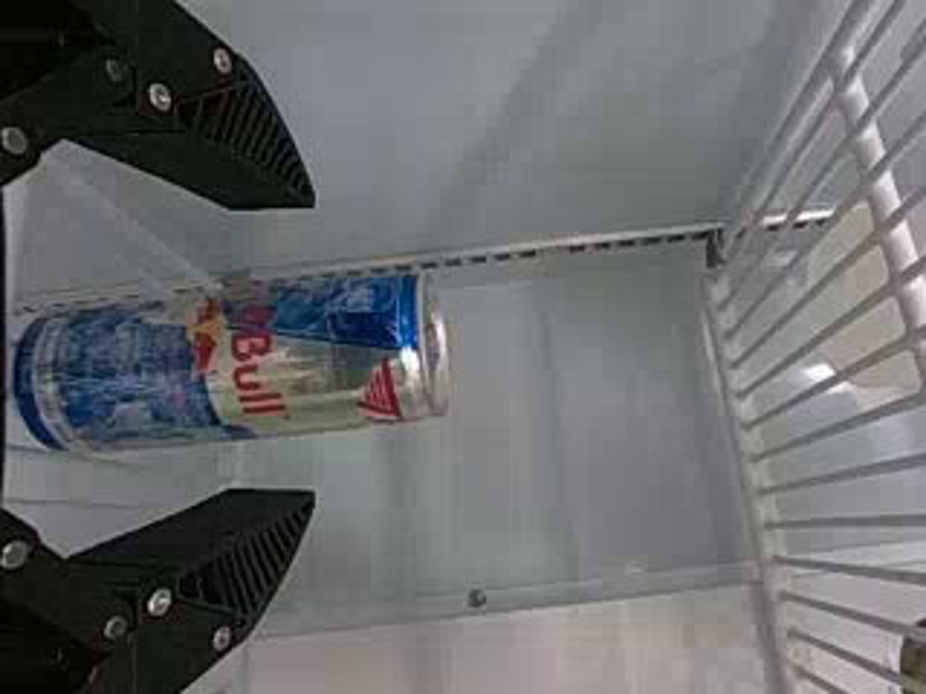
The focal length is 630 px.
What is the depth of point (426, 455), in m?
0.366
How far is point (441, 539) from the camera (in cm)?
35.5
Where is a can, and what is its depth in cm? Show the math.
Position in the image: (270, 360)
Edge pixels: (222, 295), (236, 439)
Span in pixels = √((236 − 222)² + (439 − 295)²) = 145 px
Real span ≈ 4.8 cm
Depth = focal length × real span / span in pixels = 630 × 4.8 / 145 = 20.9 cm
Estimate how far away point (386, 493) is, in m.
0.361
